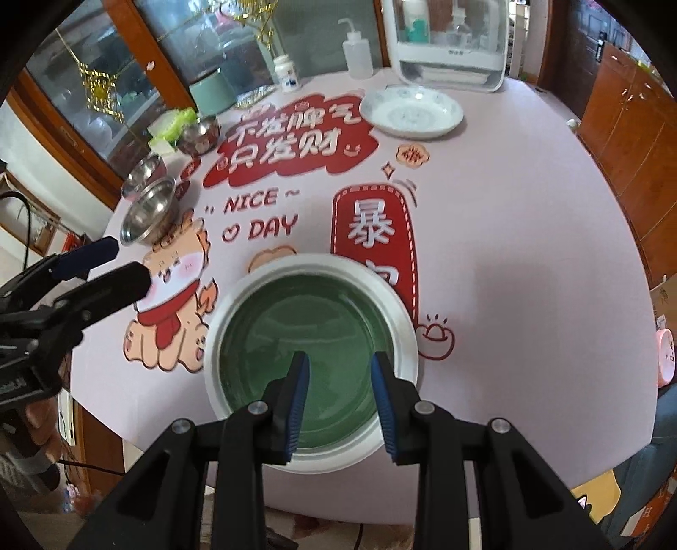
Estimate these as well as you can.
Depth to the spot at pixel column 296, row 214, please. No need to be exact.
13 in.

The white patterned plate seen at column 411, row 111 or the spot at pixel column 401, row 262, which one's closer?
The spot at pixel column 401, row 262.

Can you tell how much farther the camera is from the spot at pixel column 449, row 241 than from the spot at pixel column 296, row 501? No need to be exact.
3 in.

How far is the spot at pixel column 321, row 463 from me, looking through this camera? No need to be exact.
8 in.

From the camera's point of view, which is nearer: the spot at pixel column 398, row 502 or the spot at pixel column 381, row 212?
The spot at pixel column 398, row 502.

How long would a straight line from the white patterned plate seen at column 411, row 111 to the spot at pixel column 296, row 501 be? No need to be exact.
23 in.

